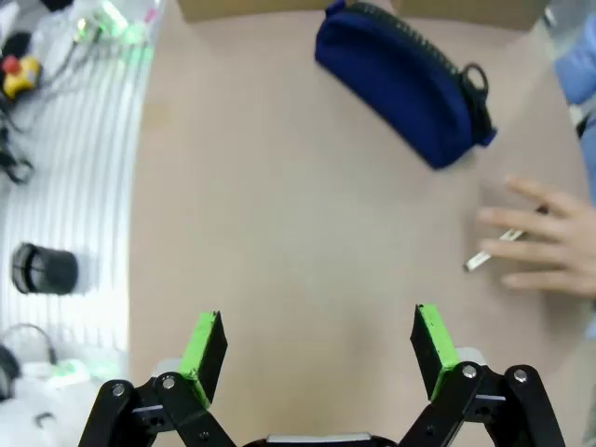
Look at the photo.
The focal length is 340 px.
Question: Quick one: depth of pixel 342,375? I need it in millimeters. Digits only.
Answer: 322

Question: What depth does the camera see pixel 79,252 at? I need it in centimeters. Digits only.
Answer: 49.9

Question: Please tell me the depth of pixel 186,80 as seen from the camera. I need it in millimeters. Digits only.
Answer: 387

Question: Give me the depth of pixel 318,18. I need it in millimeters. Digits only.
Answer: 395

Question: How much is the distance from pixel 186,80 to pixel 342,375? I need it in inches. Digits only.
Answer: 15.4

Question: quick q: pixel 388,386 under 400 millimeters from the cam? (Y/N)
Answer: Y.

